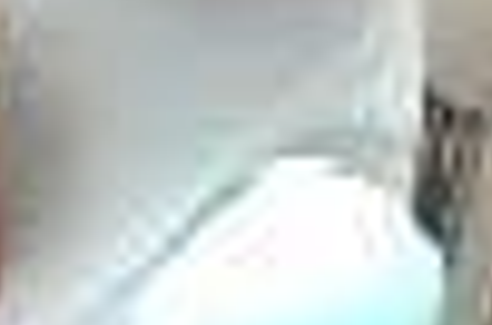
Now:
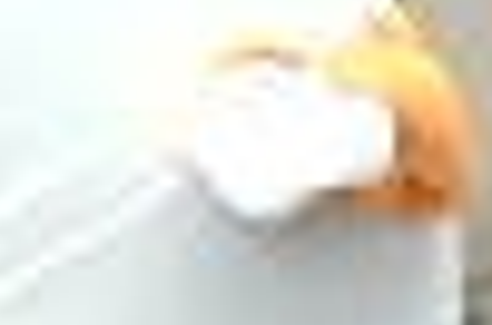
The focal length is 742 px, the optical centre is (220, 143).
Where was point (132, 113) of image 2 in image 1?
out of view
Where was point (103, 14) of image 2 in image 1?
out of view
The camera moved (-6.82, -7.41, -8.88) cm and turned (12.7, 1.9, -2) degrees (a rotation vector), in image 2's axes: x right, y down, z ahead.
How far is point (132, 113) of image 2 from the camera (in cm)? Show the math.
In image 1: out of view, so can't triangulate
Estimated depth ≈ 41.8 cm
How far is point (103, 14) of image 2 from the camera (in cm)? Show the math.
In image 1: out of view, so can't triangulate
Estimated depth ≈ 42.3 cm
